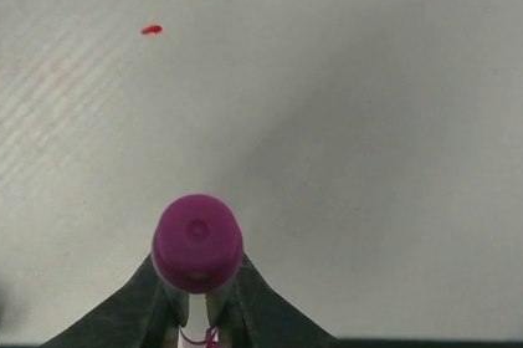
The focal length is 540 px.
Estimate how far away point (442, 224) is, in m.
0.22
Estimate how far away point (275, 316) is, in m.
0.09
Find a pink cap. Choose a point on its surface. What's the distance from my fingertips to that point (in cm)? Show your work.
Where the fingertips would meet: pixel (197, 251), depth: about 14.9 cm
Pink cap: pixel (195, 251), depth: about 9.3 cm
Forward = object depth - fingertip depth = 9.3 - 14.9 = -5.6 cm
Right of the fingertips: about 0.1 cm
Down from the fingertips: about -0.7 cm
Distance = sqrt(forward^2 + right^2 + down^2) = sqrt((-5.6)^2 + 0.1^2 + (-0.7)^2) = 5.6 cm
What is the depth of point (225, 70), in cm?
19.9
